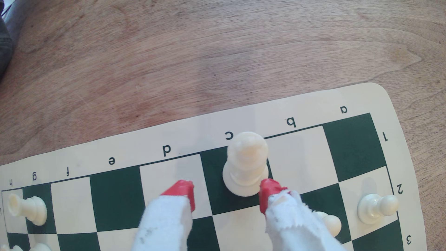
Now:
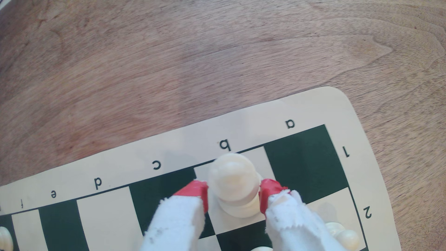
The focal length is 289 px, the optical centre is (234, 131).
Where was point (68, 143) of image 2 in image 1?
[136, 111]
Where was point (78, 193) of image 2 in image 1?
[142, 160]
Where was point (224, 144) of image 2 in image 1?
[290, 121]
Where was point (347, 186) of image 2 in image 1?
[385, 165]
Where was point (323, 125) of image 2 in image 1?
[369, 114]
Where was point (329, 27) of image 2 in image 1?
[372, 34]
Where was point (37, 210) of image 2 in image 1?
[88, 177]
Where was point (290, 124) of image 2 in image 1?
[343, 110]
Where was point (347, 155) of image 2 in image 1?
[386, 140]
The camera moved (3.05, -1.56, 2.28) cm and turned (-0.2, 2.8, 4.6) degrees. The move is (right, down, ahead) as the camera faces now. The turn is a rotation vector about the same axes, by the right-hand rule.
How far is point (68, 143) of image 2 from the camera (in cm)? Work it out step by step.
Match in image 1: (136, 111)
Lens distortion: too large to triangulate
Depth by eye ≈ 15.0 cm
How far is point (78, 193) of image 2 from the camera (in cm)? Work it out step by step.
Match in image 1: (142, 160)
Lens distortion: too large to triangulate
Depth by eye ≈ 14.0 cm
